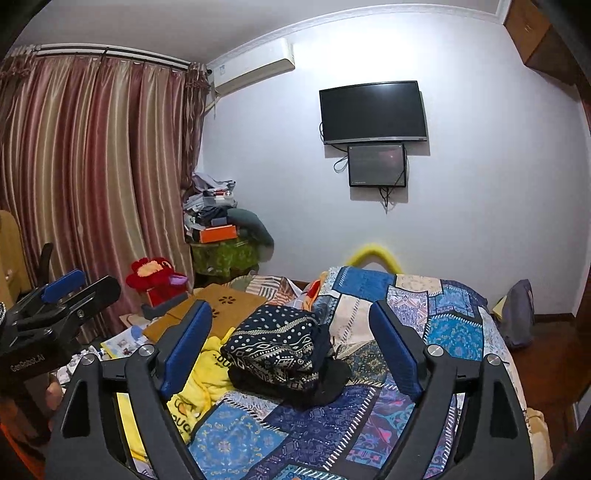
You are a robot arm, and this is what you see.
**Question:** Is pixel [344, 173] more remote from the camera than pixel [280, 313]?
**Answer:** yes

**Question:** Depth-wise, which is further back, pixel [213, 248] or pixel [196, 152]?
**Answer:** pixel [196, 152]

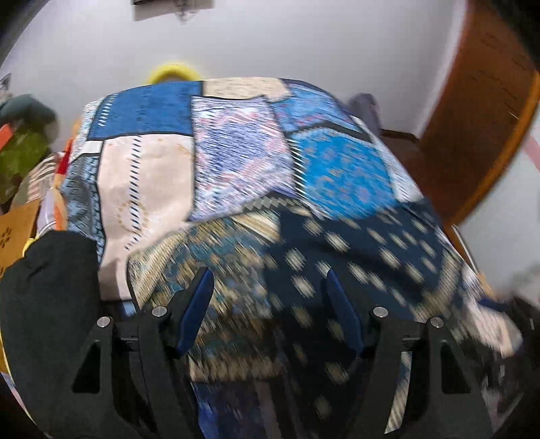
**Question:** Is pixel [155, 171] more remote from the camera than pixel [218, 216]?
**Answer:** yes

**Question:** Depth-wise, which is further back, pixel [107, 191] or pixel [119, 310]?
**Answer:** pixel [107, 191]

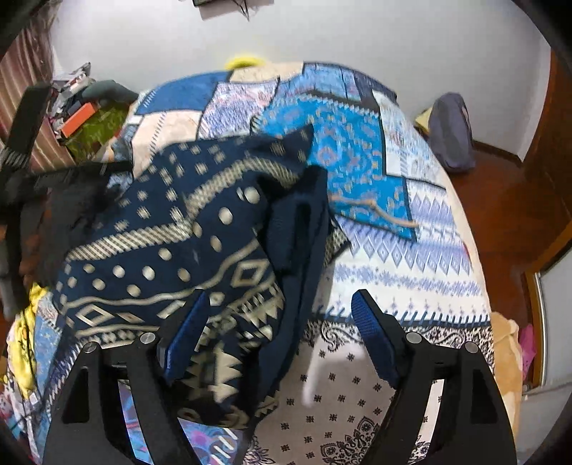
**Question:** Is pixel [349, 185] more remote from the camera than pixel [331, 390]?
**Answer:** yes

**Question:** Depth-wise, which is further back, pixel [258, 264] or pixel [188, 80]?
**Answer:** pixel [188, 80]

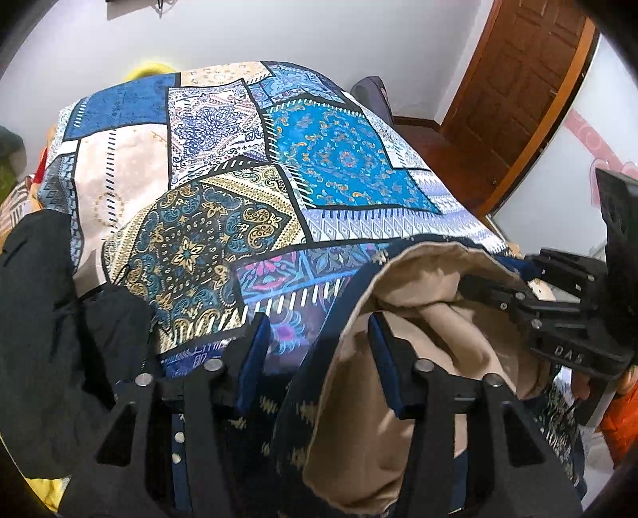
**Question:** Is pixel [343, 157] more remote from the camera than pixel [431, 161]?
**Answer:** no

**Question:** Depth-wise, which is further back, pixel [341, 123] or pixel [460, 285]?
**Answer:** pixel [341, 123]

